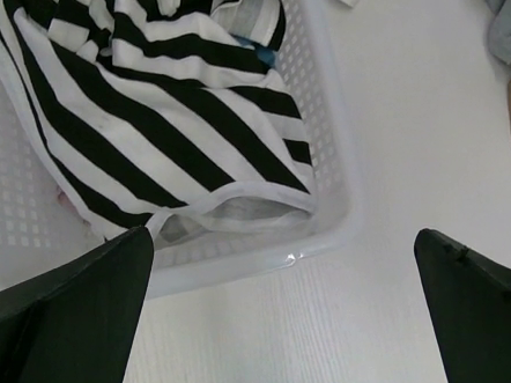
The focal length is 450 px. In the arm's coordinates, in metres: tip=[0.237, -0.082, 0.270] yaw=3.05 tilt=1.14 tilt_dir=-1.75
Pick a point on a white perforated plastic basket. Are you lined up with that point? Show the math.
White perforated plastic basket: pixel (17, 233)
Spot straight below the gripper: (246, 270)
Offset right in the picture ≈ -0.160 m
Offset up in the picture ≈ 0.023 m
Picture right, in the arm's axes = (cos(yaw), sin(yaw)) = (cos(3.05), sin(3.05)) = (-0.996, 0.091)
Picture up, in the arm's axes = (-sin(yaw), cos(yaw)) = (-0.091, -0.996)
Move = offset right · picture right + offset up · picture up = -0.160 · (-0.996, 0.091) + 0.023 · (-0.091, -0.996) = (0.157, -0.037) m
Goal = tip + move = (0.237, -0.082) + (0.157, -0.037) = (0.394, -0.119) m
Length of the move = √(0.157² + (-0.037)²) = 0.161 m
Lined up (within 0.02 m)? 0.161 ≥ 0.02, so no
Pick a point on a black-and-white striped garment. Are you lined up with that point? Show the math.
Black-and-white striped garment: pixel (158, 120)
Spot straight below the gripper: (246, 270)
Offset right in the picture ≈ -0.064 m
Offset up in the picture ≈ 0.100 m
Picture right, in the arm's axes = (cos(yaw), sin(yaw)) = (cos(3.05), sin(3.05)) = (-0.996, 0.091)
Picture up, in the arm's axes = (-sin(yaw), cos(yaw)) = (-0.091, -0.996)
Move = offset right · picture right + offset up · picture up = -0.064 · (-0.996, 0.091) + 0.100 · (-0.091, -0.996) = (0.055, -0.105) m
Goal = tip + move = (0.237, -0.082) + (0.055, -0.105) = (0.292, -0.187) m
Length of the move = √(0.055² + (-0.105)²) = 0.119 m
Lined up (within 0.02 m)? 0.119 ≥ 0.02, so no
